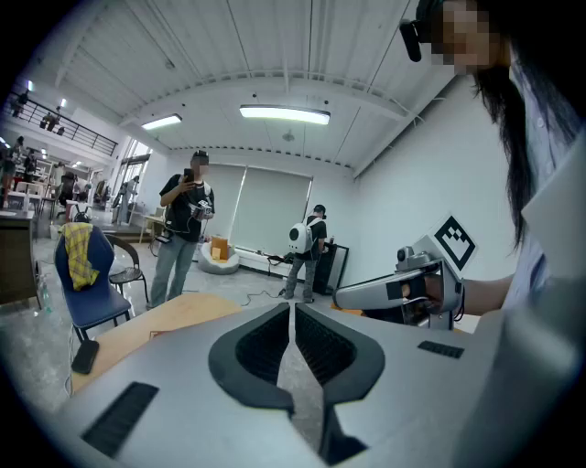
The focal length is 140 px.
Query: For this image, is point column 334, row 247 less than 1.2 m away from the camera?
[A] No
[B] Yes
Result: [A] No
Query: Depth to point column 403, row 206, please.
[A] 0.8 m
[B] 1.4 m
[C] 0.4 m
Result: [B] 1.4 m
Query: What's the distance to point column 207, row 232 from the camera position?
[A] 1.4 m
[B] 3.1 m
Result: [B] 3.1 m
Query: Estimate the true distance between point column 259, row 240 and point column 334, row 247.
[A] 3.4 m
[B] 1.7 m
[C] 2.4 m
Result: [B] 1.7 m
